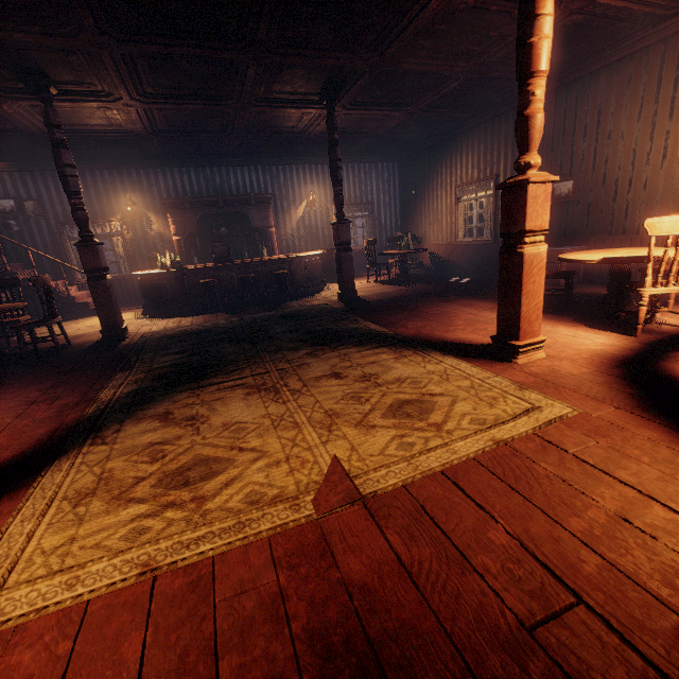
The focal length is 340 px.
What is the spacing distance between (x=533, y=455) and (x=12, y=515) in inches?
117

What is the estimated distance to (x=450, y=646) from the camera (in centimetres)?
112

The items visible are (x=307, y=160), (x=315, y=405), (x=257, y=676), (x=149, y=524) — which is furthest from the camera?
(x=307, y=160)

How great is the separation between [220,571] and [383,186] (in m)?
12.9

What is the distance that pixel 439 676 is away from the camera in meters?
1.05

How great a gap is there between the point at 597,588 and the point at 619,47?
8205 mm

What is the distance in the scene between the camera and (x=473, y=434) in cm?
220

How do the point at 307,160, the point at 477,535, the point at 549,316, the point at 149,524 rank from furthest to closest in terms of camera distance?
the point at 307,160 > the point at 549,316 > the point at 149,524 > the point at 477,535

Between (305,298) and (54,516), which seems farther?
(305,298)

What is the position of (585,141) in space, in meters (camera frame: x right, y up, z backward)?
(4.71, 3.80, -6.52)

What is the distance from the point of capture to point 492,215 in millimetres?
8758

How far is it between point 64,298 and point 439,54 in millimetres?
9762

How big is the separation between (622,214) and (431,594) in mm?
7575

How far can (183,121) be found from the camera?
706 cm

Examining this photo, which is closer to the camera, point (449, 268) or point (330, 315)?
point (330, 315)

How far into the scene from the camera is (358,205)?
12.1 metres

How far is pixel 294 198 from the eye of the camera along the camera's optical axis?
1134 centimetres

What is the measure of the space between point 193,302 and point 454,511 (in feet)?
26.5

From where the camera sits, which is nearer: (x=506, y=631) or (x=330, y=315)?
(x=506, y=631)

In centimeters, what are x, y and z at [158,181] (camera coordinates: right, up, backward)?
(-525, 458, -986)

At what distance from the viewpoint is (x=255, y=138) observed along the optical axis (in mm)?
8641

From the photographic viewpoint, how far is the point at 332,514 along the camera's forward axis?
1.71 meters

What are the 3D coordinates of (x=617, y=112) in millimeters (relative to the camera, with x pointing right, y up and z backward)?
(4877, 3967, -5945)
